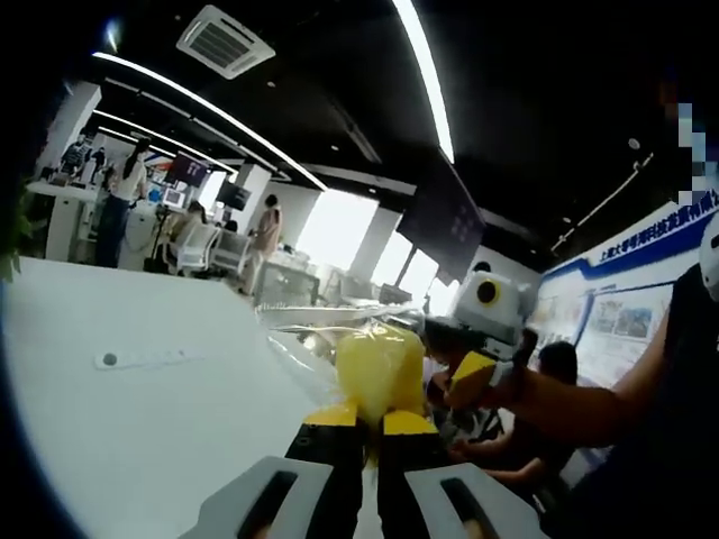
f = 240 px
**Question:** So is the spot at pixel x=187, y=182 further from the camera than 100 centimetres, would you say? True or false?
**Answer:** True

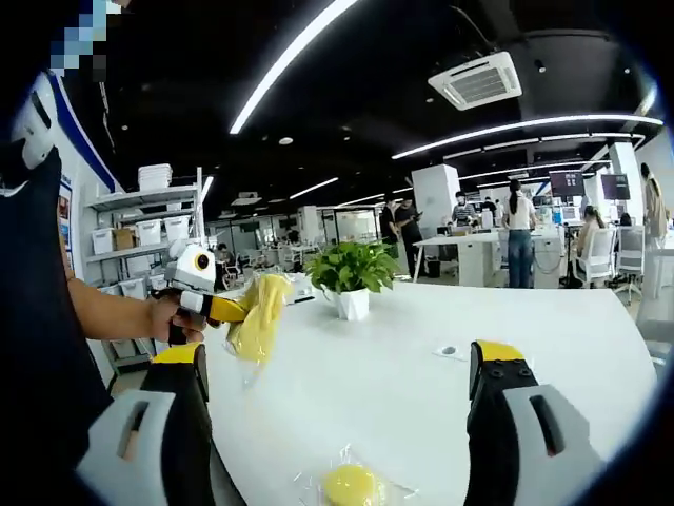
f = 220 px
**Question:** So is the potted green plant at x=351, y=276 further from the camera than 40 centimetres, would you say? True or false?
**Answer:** True

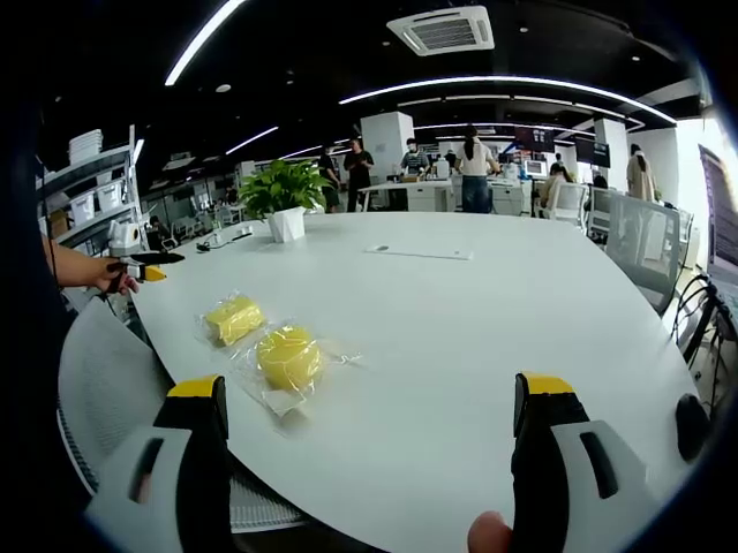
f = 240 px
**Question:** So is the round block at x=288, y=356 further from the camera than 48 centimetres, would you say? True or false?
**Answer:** False

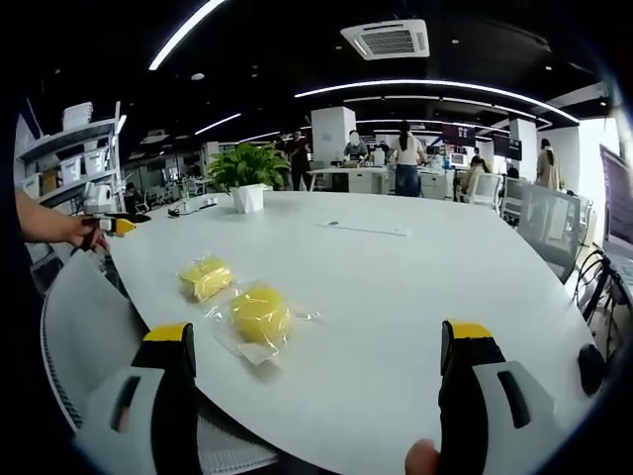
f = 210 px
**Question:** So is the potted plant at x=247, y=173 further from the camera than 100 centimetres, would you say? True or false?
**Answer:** False

